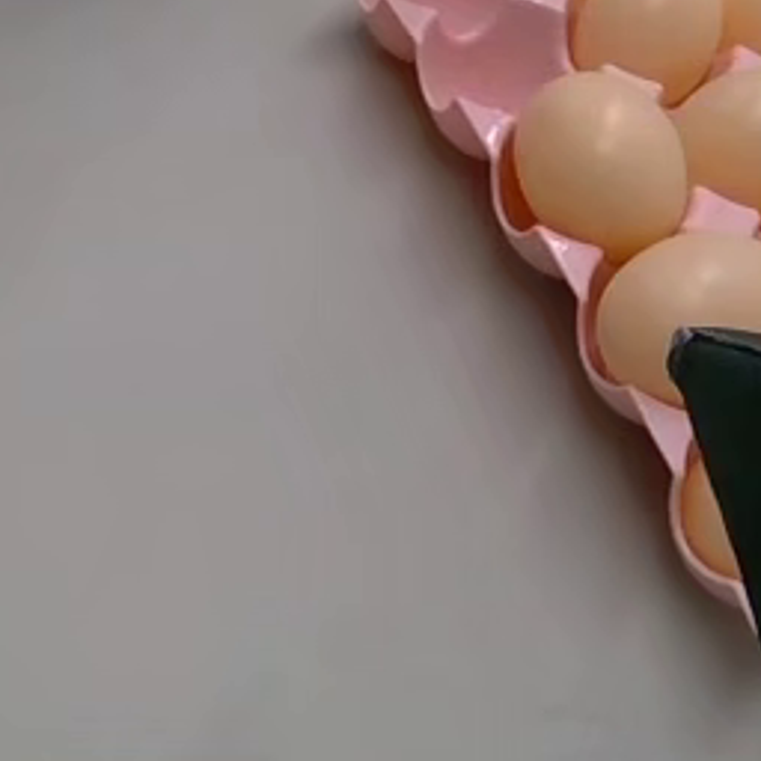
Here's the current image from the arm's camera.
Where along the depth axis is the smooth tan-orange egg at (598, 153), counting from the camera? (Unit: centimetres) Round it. 28 centimetres
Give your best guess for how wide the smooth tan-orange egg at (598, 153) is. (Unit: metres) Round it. 0.04 metres
